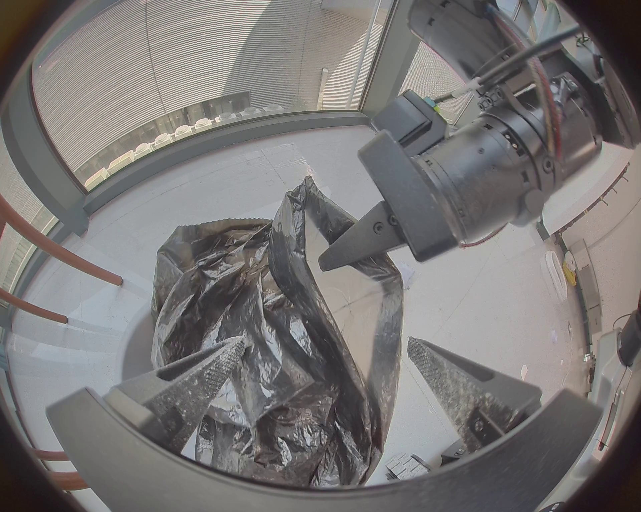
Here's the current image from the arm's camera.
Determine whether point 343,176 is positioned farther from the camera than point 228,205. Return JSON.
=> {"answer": true}
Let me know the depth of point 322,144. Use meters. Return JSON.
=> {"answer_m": 0.637}
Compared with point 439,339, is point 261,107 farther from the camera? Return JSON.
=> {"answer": true}
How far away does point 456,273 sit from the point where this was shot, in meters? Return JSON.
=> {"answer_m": 0.491}
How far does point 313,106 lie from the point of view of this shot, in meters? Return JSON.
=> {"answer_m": 0.655}
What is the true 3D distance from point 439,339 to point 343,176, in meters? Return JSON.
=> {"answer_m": 0.592}
